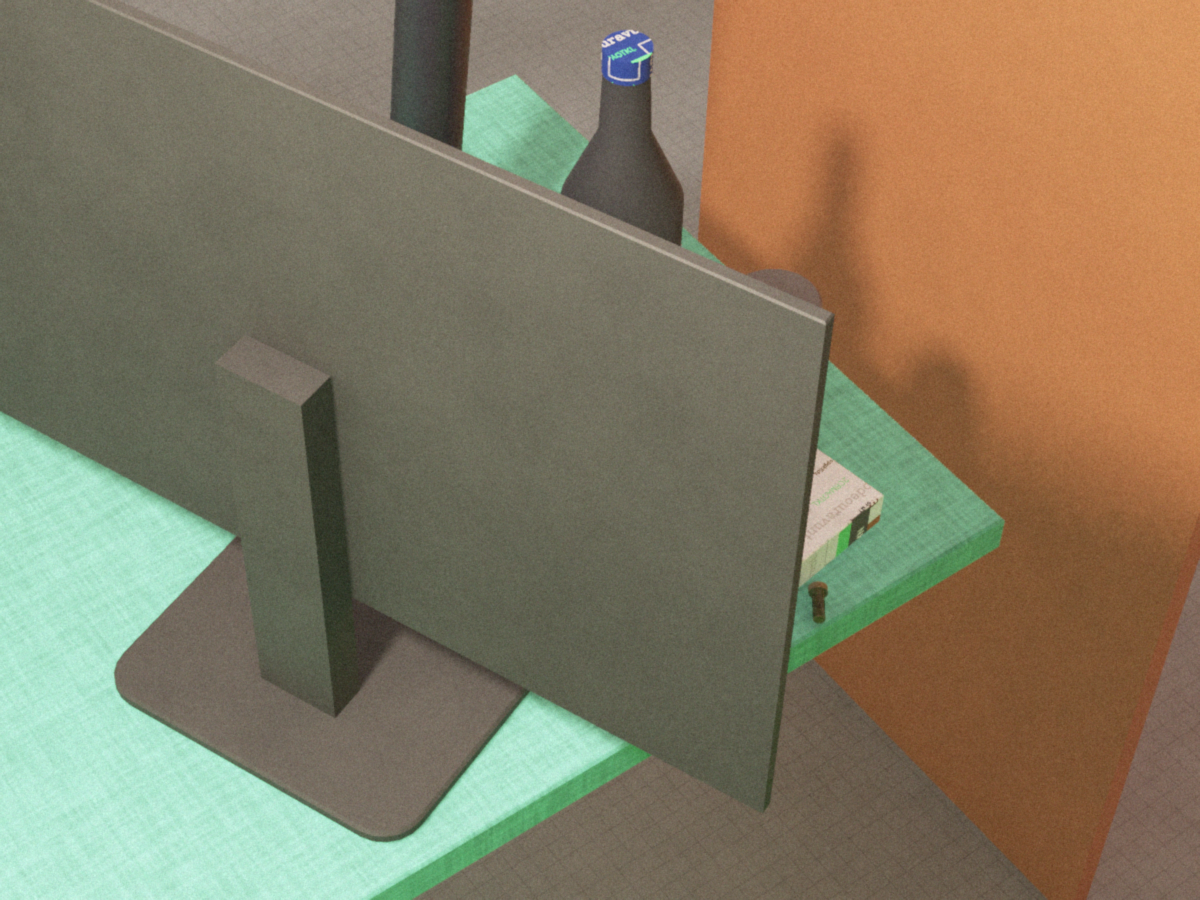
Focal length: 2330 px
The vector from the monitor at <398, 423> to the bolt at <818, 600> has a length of 1.2 feet.
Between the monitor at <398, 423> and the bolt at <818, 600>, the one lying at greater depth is the bolt.
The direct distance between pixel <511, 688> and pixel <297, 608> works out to 0.5 feet.
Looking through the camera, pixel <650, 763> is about 7.2 feet away.
